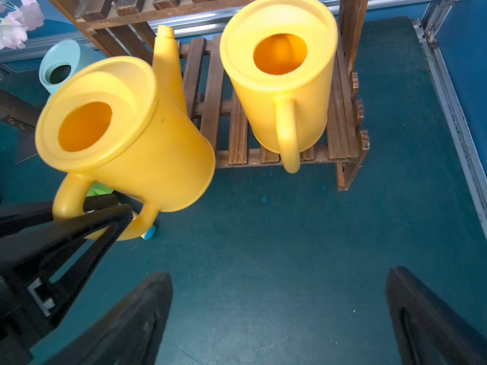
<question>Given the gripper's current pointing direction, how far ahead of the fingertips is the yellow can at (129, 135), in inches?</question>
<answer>Around 3.1 inches forward.</answer>
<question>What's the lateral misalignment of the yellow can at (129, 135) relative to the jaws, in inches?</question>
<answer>Just about 3.9 inches to the left.</answer>
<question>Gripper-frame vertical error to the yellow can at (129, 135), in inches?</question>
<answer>It's 1.5 inches up.</answer>
